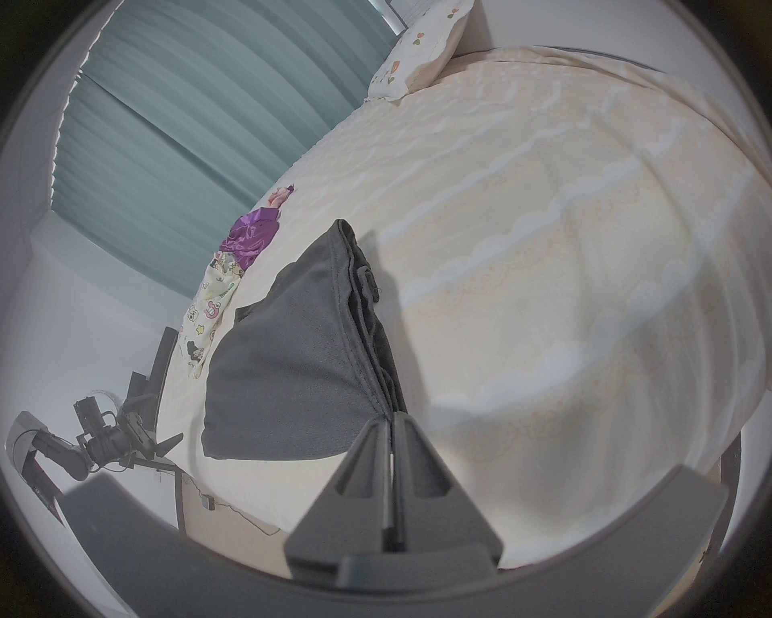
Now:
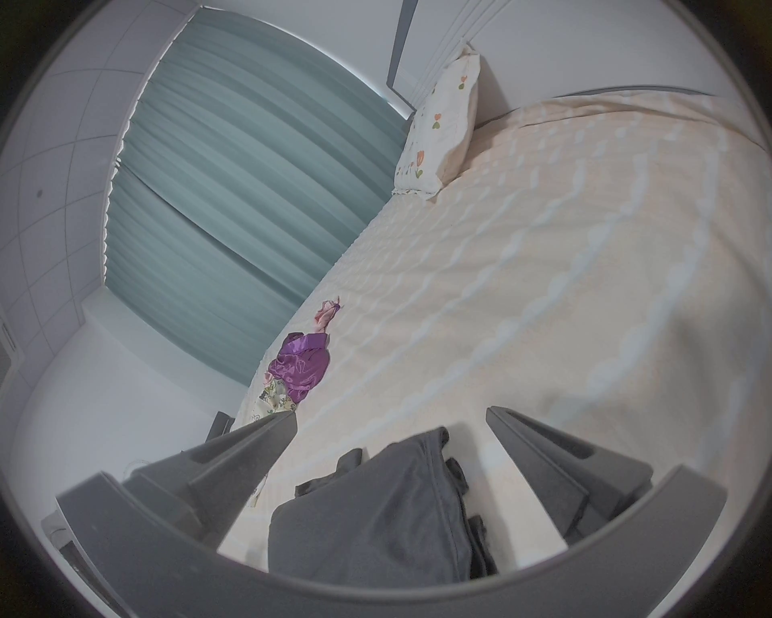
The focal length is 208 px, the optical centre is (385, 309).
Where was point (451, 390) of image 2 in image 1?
[371, 204]
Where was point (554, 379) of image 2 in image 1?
[441, 182]
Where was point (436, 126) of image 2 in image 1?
[416, 42]
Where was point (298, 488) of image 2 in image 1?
[238, 312]
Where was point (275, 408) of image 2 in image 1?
[224, 274]
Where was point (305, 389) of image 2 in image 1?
[254, 254]
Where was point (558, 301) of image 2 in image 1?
[457, 147]
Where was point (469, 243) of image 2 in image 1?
[412, 127]
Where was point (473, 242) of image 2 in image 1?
[415, 126]
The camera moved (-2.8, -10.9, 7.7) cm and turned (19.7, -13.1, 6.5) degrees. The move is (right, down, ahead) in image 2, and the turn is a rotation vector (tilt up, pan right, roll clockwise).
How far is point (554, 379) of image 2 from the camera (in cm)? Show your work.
Same point in image 1: (441, 182)
Lens distortion: too large to triangulate
Estimated depth ≈ 11.0 cm
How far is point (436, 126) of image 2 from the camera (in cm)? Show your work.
Same point in image 1: (416, 42)
Lens distortion: too large to triangulate
Estimated depth ≈ 41.6 cm
